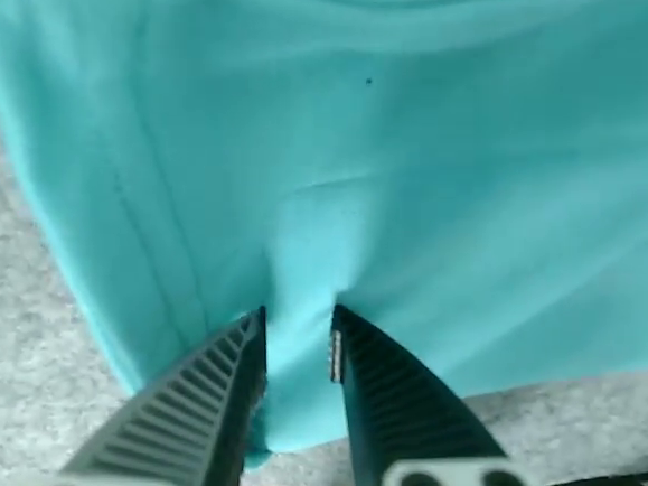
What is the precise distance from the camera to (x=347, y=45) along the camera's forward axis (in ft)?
0.300

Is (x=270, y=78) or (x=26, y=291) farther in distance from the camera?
(x=26, y=291)

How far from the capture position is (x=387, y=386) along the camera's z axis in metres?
0.099

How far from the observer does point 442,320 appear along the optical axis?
141 millimetres

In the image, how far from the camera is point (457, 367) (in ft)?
0.509

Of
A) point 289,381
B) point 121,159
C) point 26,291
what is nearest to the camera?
point 121,159

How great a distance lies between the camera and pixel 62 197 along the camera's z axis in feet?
0.320

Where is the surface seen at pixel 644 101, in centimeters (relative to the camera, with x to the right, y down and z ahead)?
(6.9, -3.1, 11.1)

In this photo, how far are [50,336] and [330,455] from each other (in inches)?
4.42

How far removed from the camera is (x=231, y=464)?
0.086 meters

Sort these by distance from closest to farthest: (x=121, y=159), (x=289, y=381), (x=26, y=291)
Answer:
1. (x=121, y=159)
2. (x=26, y=291)
3. (x=289, y=381)

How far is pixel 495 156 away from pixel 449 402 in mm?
54

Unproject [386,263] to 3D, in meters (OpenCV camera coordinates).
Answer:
(0.015, 0.005, 0.125)

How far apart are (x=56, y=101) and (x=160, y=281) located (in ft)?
0.150

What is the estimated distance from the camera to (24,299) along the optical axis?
120mm

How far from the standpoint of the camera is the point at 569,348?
0.537 feet

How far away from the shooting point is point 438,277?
0.131m

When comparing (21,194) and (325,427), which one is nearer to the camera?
(21,194)

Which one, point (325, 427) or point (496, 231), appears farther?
point (325, 427)

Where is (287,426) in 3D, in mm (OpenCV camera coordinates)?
(-12, 59, 164)

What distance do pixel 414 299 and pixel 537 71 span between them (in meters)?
0.061

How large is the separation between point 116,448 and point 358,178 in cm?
6.9

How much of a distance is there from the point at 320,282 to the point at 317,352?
0.084 feet
